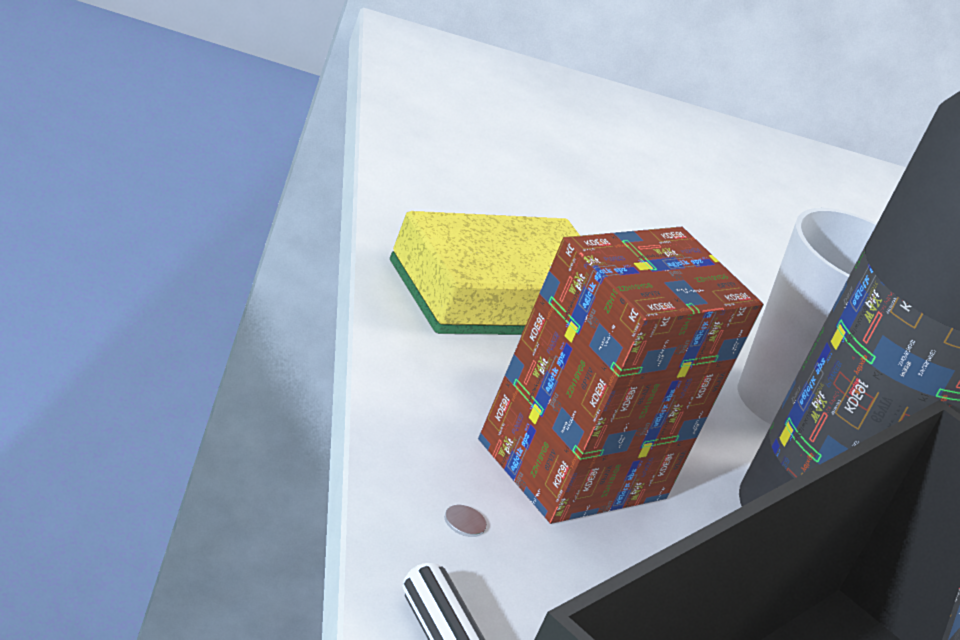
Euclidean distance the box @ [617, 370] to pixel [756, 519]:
12.3 centimetres
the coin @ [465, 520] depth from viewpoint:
90.4 centimetres
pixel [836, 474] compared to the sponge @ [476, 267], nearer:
Pixel [836, 474]
